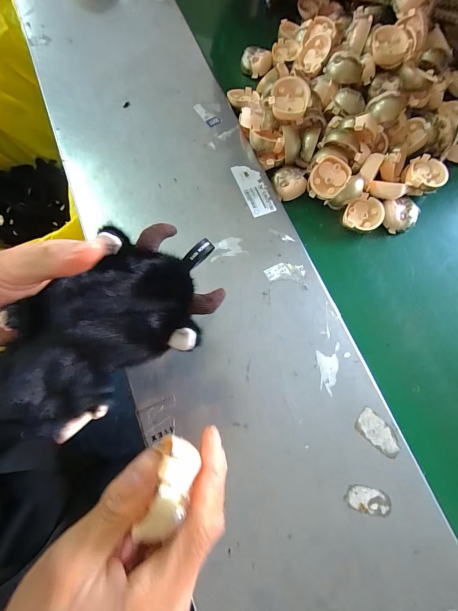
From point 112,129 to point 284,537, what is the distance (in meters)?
0.52

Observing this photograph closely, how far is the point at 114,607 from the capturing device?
4.89 inches

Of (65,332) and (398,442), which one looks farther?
(398,442)

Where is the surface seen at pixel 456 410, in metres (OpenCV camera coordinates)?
(0.256, 0.118, 0.313)

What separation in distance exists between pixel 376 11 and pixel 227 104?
266mm

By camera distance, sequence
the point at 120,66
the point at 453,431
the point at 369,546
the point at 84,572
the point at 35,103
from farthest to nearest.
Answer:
the point at 35,103
the point at 120,66
the point at 453,431
the point at 369,546
the point at 84,572

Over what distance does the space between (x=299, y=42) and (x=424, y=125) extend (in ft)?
0.78

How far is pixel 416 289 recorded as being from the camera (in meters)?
0.35

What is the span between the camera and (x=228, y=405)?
11.08 inches

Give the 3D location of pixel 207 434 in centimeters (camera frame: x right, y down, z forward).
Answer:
(-1.2, 7.6, 16.3)

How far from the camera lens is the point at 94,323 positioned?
0.17 m

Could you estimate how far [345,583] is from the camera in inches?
9.69

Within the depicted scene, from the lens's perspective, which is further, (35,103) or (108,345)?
(35,103)

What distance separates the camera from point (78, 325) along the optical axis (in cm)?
16.3

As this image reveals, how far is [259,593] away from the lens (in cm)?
24.2

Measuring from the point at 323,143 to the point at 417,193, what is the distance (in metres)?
0.14

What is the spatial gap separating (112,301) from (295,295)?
21.3 cm

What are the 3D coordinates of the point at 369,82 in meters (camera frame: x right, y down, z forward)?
(0.201, -0.319, 0.399)

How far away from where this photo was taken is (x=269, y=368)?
29.5 centimetres

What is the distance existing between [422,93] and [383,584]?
574 millimetres

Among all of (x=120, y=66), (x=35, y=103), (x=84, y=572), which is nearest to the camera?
(x=84, y=572)

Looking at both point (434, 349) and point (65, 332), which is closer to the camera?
point (65, 332)

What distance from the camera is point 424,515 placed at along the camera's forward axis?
10.23 inches
